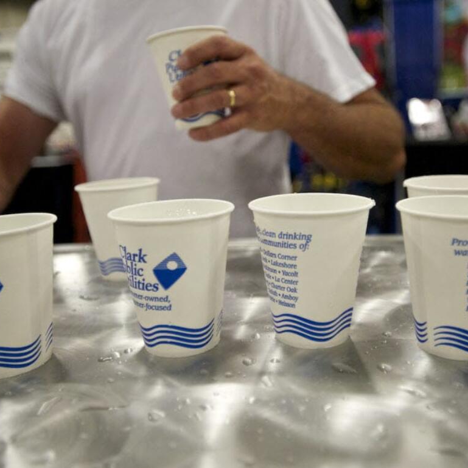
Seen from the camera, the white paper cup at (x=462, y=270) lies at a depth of 14.4 inches.
